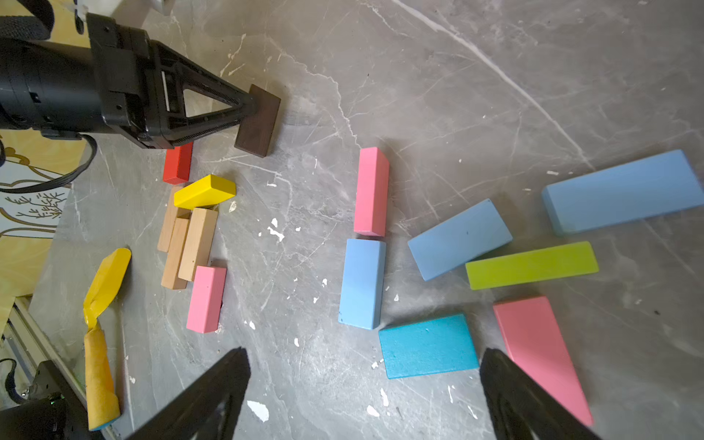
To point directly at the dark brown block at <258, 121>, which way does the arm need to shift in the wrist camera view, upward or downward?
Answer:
Up
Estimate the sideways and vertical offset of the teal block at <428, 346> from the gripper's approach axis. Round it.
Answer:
Right by 2 inches, then down by 2 inches
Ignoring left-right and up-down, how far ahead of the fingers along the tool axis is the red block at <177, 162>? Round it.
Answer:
10 inches
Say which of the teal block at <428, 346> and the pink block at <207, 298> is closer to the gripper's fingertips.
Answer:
The teal block
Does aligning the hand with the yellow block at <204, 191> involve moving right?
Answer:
No
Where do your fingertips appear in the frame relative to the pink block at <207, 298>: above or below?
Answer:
Below
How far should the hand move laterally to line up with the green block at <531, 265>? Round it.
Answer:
Right by 4 inches
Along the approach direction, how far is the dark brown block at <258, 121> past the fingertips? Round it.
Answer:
8 inches
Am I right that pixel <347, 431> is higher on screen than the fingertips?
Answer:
No
